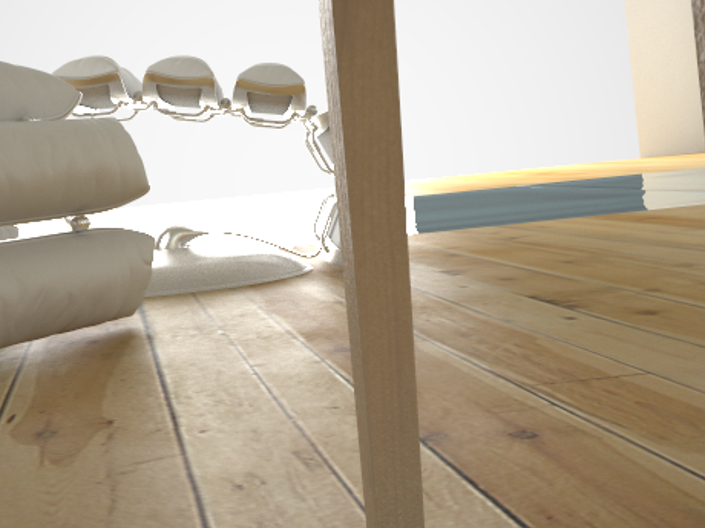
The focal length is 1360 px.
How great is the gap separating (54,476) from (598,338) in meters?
0.65

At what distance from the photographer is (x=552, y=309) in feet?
5.64

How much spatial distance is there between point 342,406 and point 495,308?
618 millimetres

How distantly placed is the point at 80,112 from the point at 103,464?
1726 mm

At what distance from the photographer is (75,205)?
1.81m

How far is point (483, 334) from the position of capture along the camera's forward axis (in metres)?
1.56

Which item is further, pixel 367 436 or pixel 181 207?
pixel 181 207

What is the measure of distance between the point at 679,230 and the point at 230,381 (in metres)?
1.60

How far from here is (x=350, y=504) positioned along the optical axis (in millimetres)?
873

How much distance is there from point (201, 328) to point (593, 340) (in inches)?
24.0

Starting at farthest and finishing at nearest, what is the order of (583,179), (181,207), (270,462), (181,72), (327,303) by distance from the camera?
1. (181,207)
2. (583,179)
3. (181,72)
4. (327,303)
5. (270,462)

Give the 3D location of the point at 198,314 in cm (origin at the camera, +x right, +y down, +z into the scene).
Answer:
(-23, 7, 202)

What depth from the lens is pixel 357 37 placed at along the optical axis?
0.70 meters

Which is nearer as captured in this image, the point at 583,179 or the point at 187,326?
the point at 187,326

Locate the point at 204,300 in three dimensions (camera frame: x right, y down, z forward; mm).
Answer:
(-241, 59, 2215)

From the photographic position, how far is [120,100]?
2.41 meters

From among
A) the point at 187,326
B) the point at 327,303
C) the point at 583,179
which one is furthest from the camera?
the point at 583,179

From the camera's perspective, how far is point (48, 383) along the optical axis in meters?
1.48

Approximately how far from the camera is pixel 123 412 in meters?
1.26

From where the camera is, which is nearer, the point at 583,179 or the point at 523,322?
the point at 523,322

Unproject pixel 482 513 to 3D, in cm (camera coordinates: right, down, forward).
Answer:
(8, 15, 83)

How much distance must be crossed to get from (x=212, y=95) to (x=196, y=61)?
65 mm

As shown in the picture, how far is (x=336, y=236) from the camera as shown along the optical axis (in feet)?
8.19
